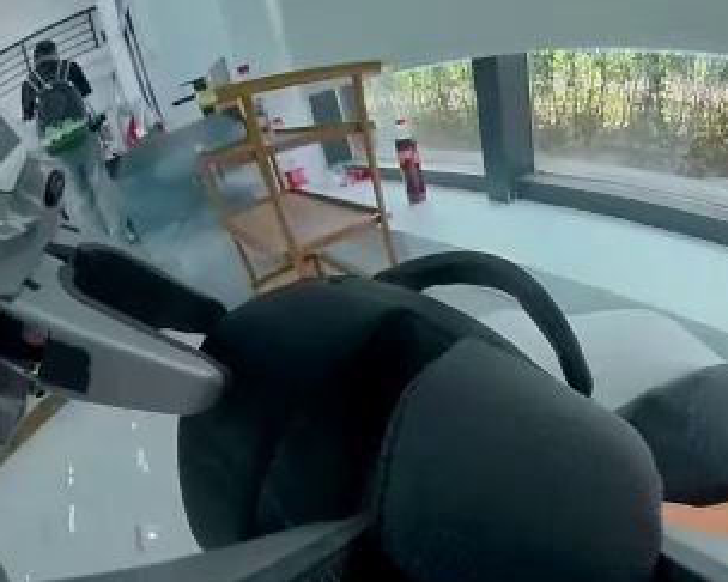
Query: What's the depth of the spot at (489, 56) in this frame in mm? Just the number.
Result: 781
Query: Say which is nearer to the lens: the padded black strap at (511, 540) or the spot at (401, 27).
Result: padded black strap at (511, 540)
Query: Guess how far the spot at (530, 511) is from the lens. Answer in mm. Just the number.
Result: 65
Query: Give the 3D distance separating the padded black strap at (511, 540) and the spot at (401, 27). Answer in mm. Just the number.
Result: 1183
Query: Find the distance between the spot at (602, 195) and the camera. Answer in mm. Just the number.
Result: 744
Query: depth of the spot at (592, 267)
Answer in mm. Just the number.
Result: 593
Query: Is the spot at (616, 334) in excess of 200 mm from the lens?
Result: yes
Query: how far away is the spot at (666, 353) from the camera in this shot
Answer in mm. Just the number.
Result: 370
